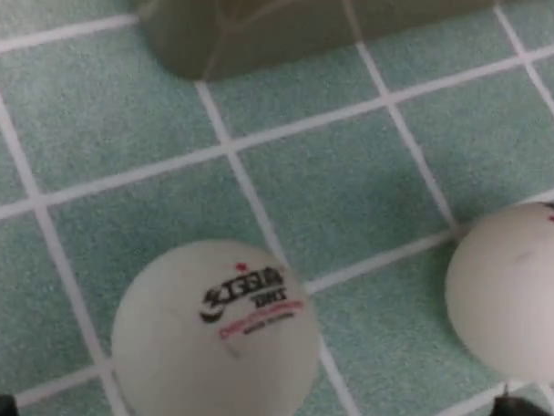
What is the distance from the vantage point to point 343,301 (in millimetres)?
193

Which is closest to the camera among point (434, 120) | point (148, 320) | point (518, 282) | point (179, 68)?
point (148, 320)

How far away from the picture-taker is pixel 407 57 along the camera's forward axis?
0.23 m

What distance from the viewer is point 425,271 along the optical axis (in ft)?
0.67

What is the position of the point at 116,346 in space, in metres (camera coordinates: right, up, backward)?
(-0.030, -0.026, -0.150)

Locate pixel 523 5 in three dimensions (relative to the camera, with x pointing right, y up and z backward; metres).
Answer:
(0.072, 0.059, -0.250)

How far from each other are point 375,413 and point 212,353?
0.197 feet

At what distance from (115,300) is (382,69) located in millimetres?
98

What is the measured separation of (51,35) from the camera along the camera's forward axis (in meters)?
0.20

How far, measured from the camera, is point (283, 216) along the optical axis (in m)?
0.20

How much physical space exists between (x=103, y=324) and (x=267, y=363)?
0.05 meters

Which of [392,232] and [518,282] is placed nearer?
[518,282]

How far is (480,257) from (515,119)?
0.222 ft

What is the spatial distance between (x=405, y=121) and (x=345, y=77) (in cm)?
2.0

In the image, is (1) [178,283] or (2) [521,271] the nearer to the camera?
(1) [178,283]

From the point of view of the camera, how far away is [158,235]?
18.5 centimetres

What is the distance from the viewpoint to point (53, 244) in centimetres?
17.7

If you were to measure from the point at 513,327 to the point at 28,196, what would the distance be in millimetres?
108

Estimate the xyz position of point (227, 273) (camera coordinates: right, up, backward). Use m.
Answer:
(-0.009, -0.012, -0.145)

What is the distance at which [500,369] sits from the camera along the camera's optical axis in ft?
0.60

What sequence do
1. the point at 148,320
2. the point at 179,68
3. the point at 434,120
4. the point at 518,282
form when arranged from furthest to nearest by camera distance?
the point at 434,120, the point at 179,68, the point at 518,282, the point at 148,320

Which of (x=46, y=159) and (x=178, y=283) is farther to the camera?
(x=46, y=159)

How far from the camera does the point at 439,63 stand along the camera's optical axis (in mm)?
232
